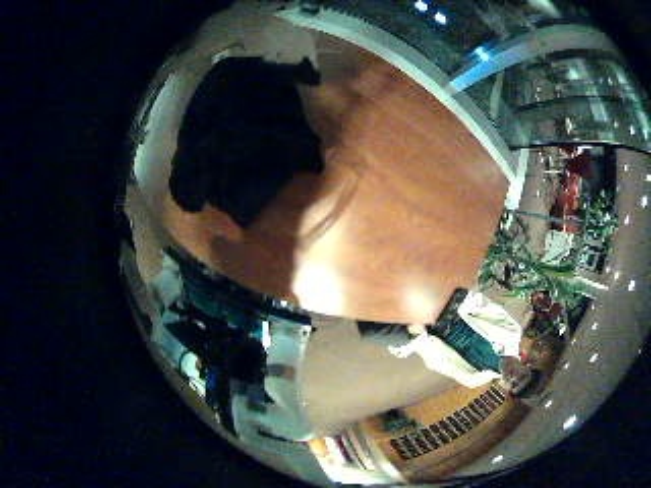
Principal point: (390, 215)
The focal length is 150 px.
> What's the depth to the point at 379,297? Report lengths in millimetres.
357 mm.
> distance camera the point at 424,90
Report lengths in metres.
0.319 m.
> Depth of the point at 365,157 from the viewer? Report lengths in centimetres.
29.5 cm.
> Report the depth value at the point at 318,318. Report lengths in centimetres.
108.7 cm.
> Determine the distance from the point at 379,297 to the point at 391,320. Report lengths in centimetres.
10.2 cm.
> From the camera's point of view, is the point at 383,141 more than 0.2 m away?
Yes.
